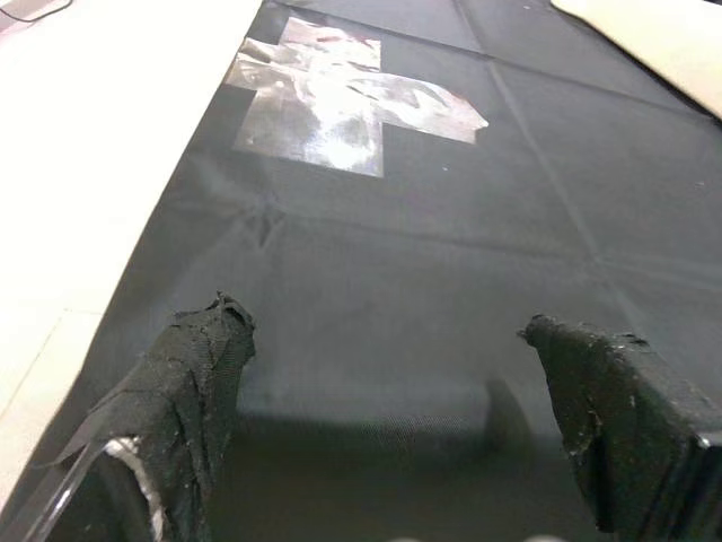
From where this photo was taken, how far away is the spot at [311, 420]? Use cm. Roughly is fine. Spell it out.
eleven centimetres
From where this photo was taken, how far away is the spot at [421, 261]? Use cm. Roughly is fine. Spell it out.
sixteen centimetres
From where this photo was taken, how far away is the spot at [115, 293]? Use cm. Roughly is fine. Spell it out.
thirteen centimetres
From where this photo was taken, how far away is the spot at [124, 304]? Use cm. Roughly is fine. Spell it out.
twelve centimetres
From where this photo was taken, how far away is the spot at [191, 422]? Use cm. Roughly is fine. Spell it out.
seven centimetres
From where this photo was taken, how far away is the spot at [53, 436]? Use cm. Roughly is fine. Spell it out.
ten centimetres
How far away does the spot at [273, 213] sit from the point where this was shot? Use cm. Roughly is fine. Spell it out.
sixteen centimetres
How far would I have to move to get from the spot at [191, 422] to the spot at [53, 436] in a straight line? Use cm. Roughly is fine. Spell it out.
five centimetres
